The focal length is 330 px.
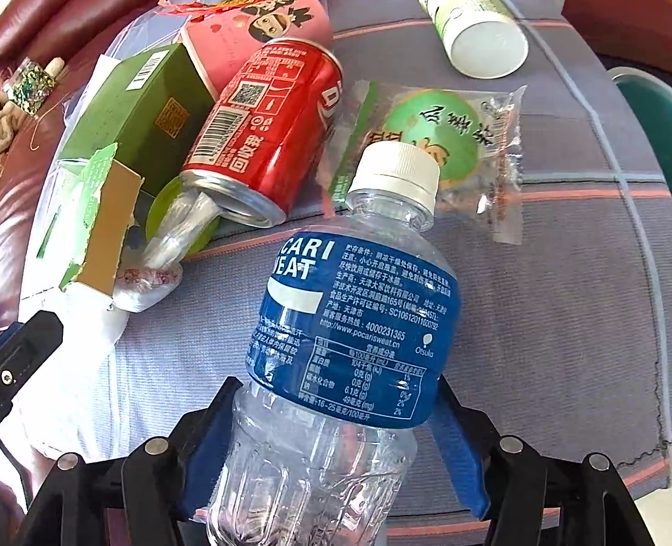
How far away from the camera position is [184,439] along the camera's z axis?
0.074 metres

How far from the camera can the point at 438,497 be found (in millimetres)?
115

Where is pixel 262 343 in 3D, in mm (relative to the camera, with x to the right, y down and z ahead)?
(-21, 20, 90)

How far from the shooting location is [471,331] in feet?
0.438

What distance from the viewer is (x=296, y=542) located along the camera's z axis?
2.82 inches

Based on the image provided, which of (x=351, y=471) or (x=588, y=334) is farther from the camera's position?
(x=588, y=334)

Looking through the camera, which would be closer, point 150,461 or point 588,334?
point 150,461

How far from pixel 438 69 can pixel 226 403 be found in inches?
8.43

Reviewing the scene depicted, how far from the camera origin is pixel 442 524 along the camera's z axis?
0.108m

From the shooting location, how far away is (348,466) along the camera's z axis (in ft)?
0.261

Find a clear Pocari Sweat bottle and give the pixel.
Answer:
(350, 328)

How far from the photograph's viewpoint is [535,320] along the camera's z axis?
12.7cm

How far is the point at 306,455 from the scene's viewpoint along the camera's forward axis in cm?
7.9

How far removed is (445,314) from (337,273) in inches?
1.33

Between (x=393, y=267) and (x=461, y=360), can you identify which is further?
(x=461, y=360)

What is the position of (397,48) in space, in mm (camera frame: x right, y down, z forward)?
(42, -158, 186)

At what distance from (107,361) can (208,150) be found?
0.165 meters

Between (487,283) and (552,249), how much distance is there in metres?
0.040
